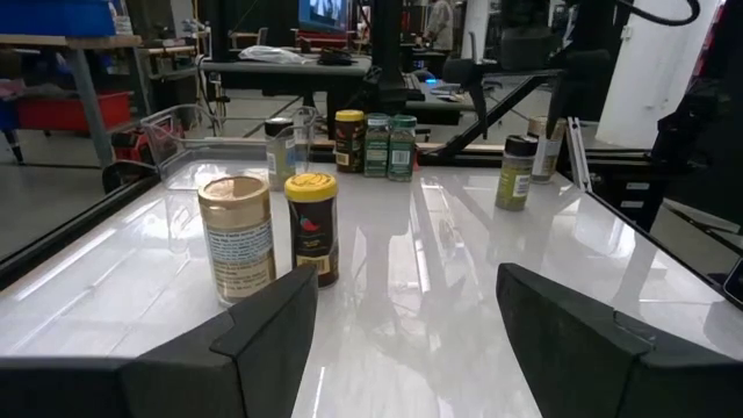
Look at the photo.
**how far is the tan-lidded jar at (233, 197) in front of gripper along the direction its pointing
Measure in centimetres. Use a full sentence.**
For the fingertips to be even with the tan-lidded jar at (233, 197), the arm must advance 19.3 cm.

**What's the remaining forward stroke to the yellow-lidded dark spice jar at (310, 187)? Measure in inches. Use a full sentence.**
For the fingertips to be even with the yellow-lidded dark spice jar at (310, 187), the arm must advance 8.9 in.

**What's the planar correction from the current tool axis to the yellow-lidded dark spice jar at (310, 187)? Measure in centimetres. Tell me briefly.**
It's 6.8 cm left and 3.8 cm down.

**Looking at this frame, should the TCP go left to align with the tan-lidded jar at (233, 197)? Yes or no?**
Yes.

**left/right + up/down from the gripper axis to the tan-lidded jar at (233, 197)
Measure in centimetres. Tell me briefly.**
Move 12.5 cm left and 3.7 cm down.

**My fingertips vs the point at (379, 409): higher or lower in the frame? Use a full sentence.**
The fingertips are higher in the frame.

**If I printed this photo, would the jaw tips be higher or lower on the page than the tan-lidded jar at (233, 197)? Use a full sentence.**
In the photo, the jaw tips appear lower than the tan-lidded jar at (233, 197).

